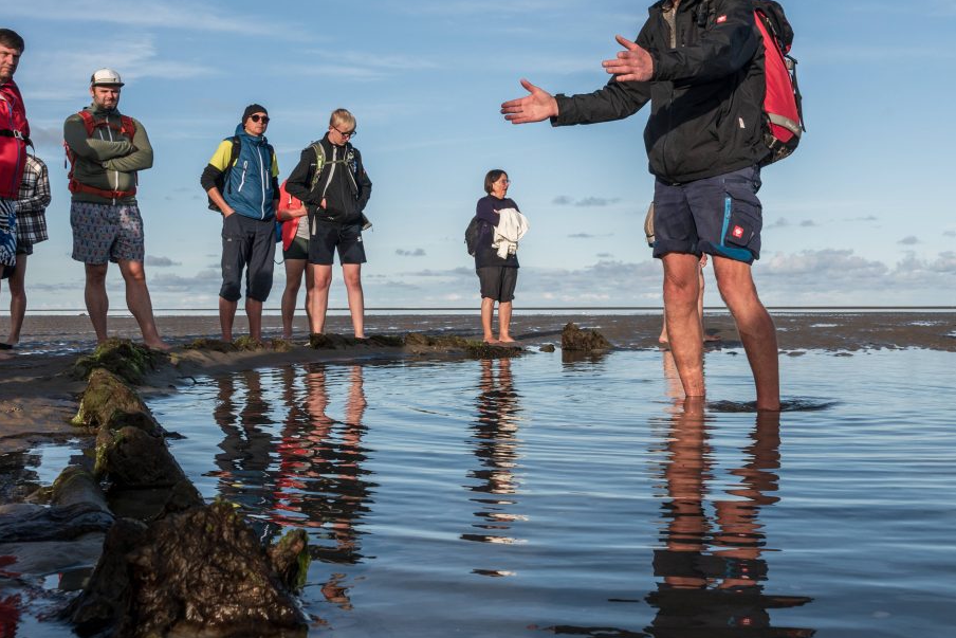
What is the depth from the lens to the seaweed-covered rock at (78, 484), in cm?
337.3
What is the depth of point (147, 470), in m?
3.746
